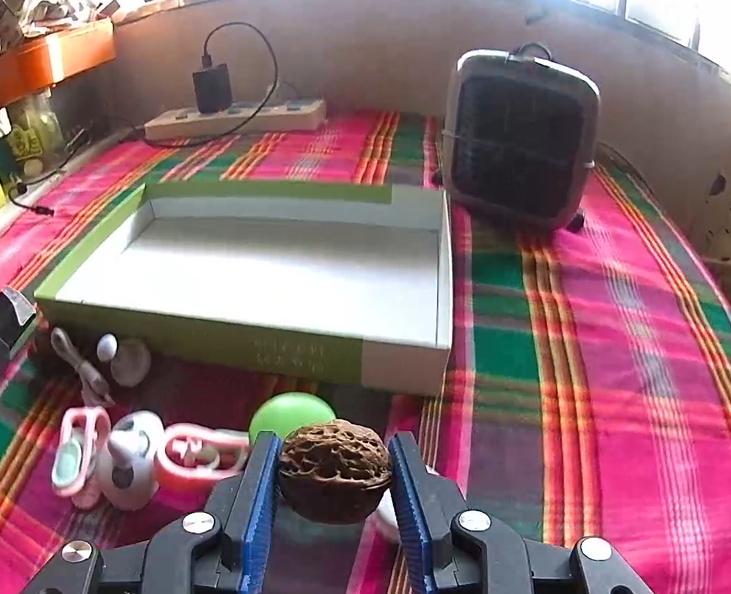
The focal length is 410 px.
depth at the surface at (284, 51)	52.4 centimetres
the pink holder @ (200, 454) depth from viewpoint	14.1 centimetres
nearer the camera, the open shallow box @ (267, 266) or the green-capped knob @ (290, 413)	the green-capped knob
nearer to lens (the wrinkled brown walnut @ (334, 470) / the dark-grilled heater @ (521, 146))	the wrinkled brown walnut
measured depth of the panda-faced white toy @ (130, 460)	13.6 centimetres
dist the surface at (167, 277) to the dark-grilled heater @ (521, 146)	26.7 centimetres
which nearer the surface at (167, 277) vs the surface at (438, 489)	the surface at (438, 489)
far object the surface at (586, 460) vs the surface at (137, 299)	the surface at (137, 299)
